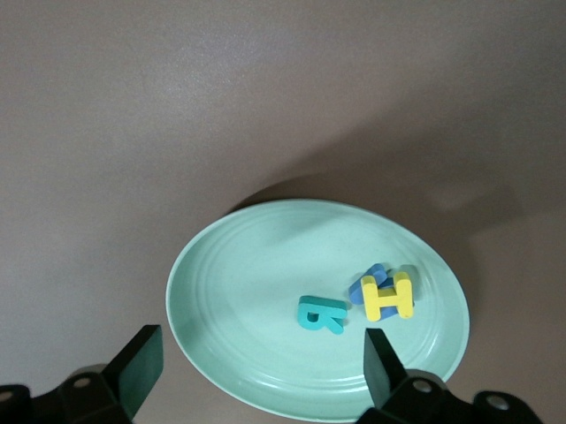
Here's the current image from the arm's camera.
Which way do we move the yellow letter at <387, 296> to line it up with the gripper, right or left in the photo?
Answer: Left.
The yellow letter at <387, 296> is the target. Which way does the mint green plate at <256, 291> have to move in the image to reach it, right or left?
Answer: Right.
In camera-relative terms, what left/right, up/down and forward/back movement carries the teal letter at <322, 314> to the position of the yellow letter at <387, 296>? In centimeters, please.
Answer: Right: 3.8 centimeters / up: 1.9 centimeters / back: 2.5 centimeters.
